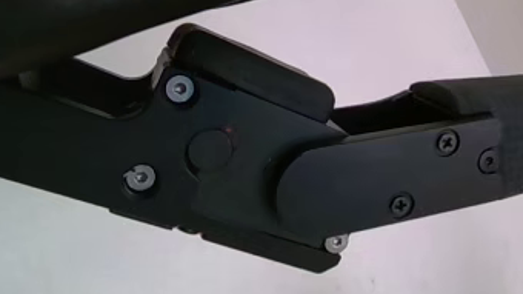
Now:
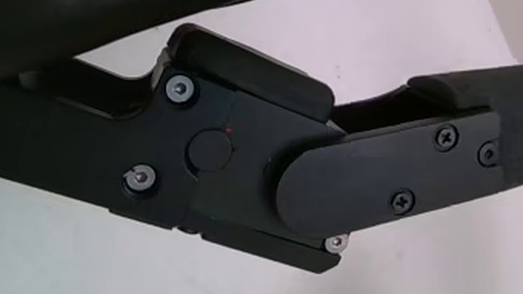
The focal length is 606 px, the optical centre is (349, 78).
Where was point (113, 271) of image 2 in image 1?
out of view
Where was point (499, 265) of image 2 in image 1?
[479, 283]
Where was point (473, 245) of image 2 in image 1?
[452, 265]
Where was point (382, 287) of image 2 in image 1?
out of view
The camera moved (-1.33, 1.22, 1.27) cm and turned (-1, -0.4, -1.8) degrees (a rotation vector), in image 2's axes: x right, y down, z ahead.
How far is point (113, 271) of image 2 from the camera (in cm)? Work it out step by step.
In image 1: out of view, so can't triangulate
Estimated depth ≈ 16.9 cm
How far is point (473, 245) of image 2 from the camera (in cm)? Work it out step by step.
In image 1: (452, 265)
Lens distortion: small
Corrected for the turn = (452, 265) rotated by (1, 0.4, 1.8) degrees = (450, 257)
Shift in x = 450 − 473 = -23 px
Pixels from centre = 450 − 349 = 101 px
Depth = (focal length × move right − pixels from centre × move ahead) / shift = (606 × (-1.33) − 101 × 1.27) / (-23) = (-805.98 − 128.27) / (-23) = -934.25 / (-23) = 40.6 cm
